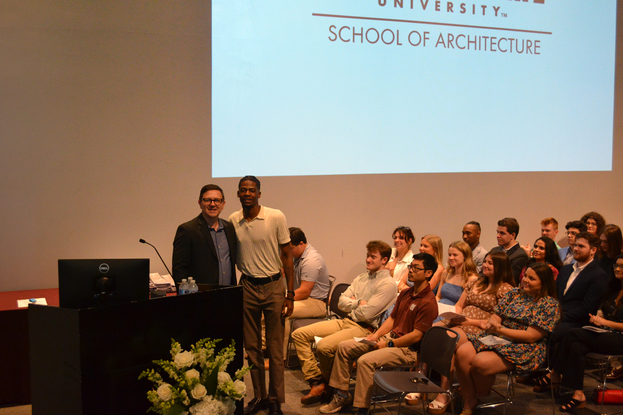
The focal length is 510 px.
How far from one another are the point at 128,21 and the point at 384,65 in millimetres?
2526

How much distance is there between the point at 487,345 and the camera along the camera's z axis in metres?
3.40

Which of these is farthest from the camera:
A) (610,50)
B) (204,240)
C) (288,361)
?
(610,50)

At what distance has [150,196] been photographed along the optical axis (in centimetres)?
472

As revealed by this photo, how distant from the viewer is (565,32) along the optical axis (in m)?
6.01

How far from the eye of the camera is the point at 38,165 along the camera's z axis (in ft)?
14.3

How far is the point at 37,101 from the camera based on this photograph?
4336 mm

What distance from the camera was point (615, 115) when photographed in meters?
6.34

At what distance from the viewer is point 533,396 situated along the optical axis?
3809 mm

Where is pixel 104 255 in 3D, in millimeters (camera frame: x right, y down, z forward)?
(-1864, 431, 4617)

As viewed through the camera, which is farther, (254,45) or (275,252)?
(254,45)

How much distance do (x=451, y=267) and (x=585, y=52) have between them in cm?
353

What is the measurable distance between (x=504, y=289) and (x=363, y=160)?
210 cm

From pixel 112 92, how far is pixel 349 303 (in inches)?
109

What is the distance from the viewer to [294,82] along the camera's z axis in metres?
5.06

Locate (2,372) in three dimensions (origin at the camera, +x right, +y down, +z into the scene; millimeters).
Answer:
(-2114, 1127, 3504)

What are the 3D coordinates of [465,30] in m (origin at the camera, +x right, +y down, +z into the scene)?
(1.69, -1.94, 5.60)

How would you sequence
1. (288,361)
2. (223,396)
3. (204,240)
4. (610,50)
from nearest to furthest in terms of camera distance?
1. (223,396)
2. (204,240)
3. (288,361)
4. (610,50)

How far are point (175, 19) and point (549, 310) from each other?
3942mm

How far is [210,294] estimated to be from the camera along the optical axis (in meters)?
2.45

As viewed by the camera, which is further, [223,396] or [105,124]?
[105,124]

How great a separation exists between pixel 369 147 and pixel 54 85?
9.84 ft

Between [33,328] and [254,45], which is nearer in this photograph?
[33,328]
